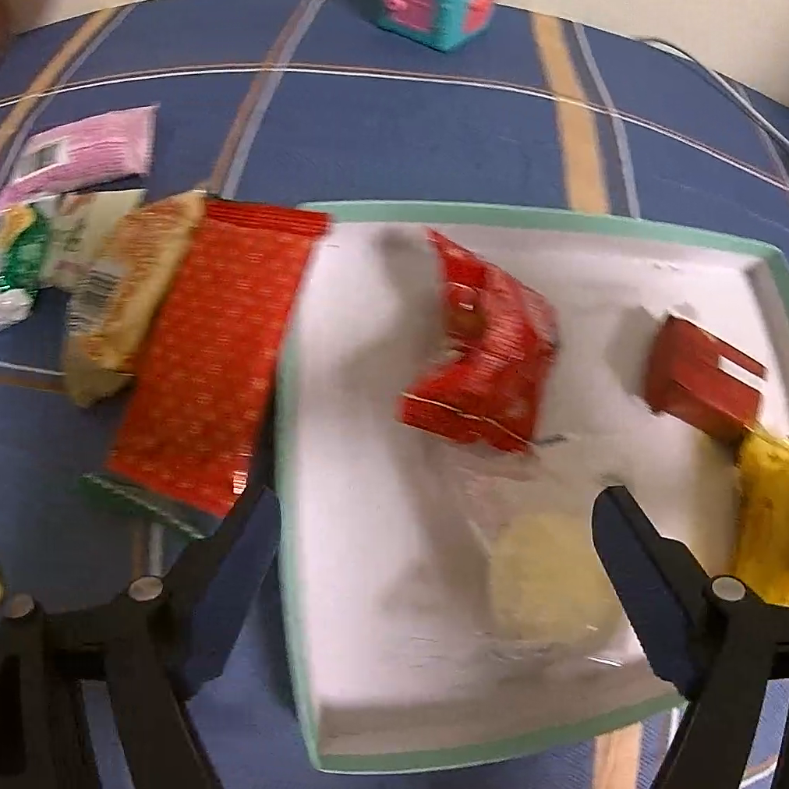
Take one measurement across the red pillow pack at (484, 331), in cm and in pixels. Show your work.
Physical size: about 6.9 cm
Opposite edges: (468, 443), (495, 265)
Apparent size = sqrt((495 - 468)^2 + (443 - 265)^2) = 180 px
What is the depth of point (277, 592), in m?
0.171
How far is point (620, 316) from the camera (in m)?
0.238
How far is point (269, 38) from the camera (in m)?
0.286
